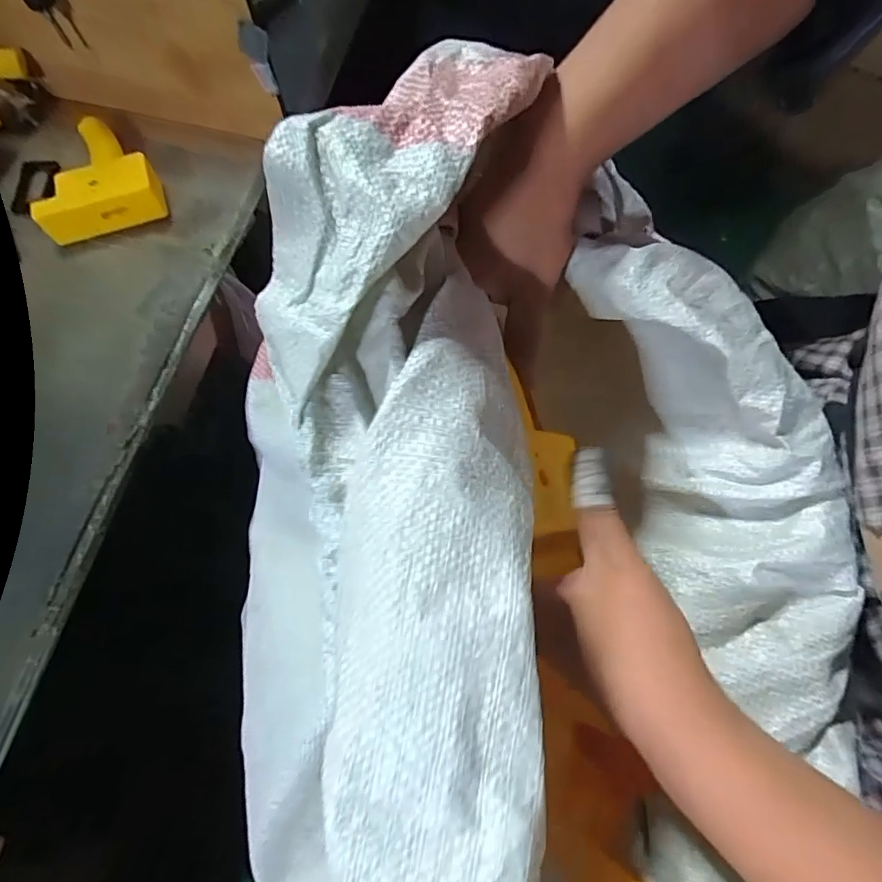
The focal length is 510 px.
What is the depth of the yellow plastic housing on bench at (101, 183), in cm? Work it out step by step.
Edge pixels: (77, 129), (167, 203)
Physical size ≈ 13.9 cm
Size in pixels = √((167 − 77)² + (203 − 129)²) = 117 px
Depth = focal length × physical size ÷ size in pixels = 510 × 13.9 ÷ 117 = 60.6 cm
